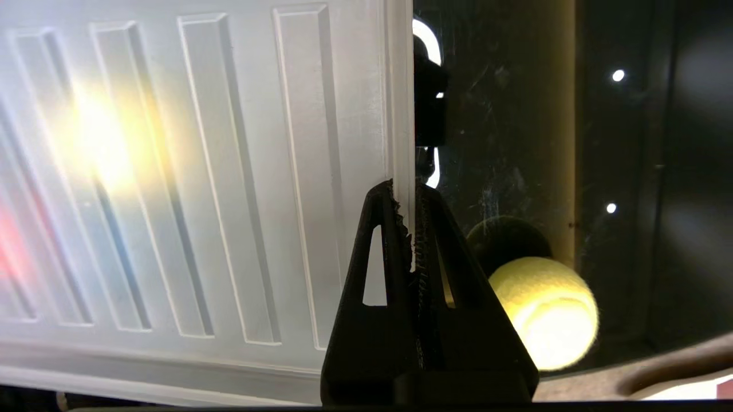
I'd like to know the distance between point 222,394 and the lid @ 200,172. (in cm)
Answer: 10.5 centimetres
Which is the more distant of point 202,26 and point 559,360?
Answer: Point 559,360
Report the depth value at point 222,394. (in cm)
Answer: 17.4 centimetres
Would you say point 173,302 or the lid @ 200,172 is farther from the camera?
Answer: Point 173,302
